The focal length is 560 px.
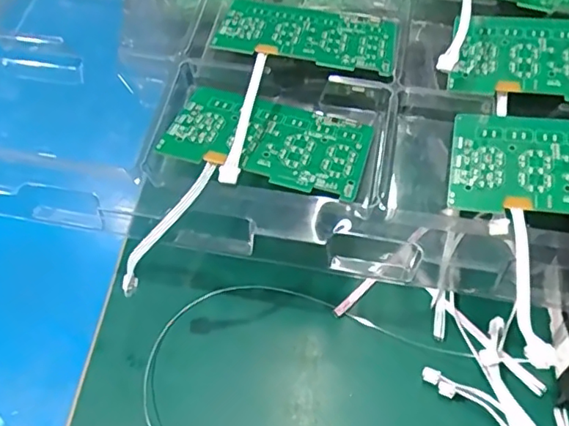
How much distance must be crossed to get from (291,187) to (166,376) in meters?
0.154

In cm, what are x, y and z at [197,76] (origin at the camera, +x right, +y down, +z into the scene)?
(-6.6, -10.3, 42.2)

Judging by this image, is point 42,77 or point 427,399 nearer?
point 427,399

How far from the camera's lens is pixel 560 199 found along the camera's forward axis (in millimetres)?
338

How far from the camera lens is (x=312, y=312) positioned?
0.402 metres

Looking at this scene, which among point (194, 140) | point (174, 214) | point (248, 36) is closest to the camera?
point (174, 214)

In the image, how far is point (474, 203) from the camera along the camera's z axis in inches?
13.73

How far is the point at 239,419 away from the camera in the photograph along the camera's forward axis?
0.372 m

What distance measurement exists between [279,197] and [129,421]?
0.176 metres

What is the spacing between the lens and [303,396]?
1.233 ft

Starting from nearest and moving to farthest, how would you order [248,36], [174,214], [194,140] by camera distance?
[174,214], [194,140], [248,36]

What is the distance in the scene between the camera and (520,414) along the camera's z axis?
0.352 m

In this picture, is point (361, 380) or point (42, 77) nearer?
point (361, 380)

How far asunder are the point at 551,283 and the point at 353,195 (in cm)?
13.5

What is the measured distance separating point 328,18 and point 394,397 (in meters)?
0.289

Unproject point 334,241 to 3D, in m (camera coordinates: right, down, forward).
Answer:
(0.030, 0.017, 0.336)

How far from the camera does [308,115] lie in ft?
1.314

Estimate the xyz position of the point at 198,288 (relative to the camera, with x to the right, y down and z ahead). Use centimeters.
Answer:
(-6.4, 5.6, 41.4)

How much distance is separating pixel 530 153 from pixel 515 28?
0.121 m

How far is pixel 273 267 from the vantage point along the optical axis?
0.420 m

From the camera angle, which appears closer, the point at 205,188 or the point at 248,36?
the point at 205,188

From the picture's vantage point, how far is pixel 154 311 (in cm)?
40.2

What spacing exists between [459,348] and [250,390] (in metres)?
0.145
